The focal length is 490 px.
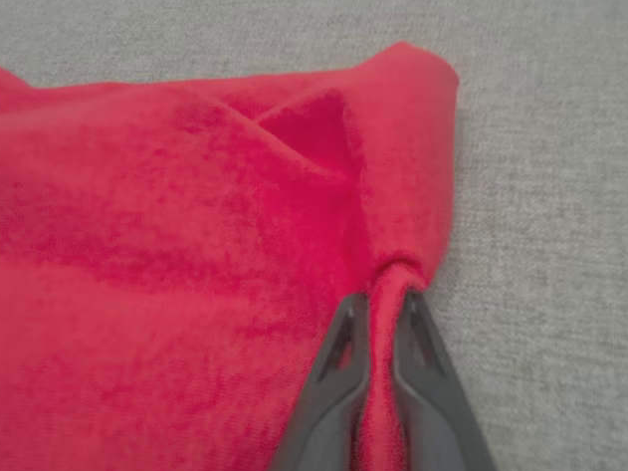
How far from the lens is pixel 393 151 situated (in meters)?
0.103

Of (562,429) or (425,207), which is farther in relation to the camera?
(425,207)

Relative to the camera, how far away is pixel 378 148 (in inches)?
4.07

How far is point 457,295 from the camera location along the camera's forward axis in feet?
0.300

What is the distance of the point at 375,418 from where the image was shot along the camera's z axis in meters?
0.073

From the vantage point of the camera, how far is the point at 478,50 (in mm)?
133

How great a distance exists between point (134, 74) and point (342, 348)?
0.136 metres

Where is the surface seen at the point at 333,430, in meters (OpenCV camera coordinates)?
(0.003, 0.027, 0.067)

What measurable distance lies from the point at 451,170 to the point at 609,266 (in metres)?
0.038

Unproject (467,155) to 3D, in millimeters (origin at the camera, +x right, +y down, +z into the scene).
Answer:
(35, -18, 110)

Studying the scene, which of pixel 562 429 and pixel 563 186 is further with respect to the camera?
pixel 563 186

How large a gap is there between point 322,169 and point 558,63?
0.222ft

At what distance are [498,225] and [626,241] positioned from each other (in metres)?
0.024

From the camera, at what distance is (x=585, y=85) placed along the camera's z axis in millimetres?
113

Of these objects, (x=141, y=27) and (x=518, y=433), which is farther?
(x=141, y=27)

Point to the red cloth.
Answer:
(135,261)

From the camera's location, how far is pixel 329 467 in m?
0.063

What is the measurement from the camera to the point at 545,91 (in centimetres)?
11.6
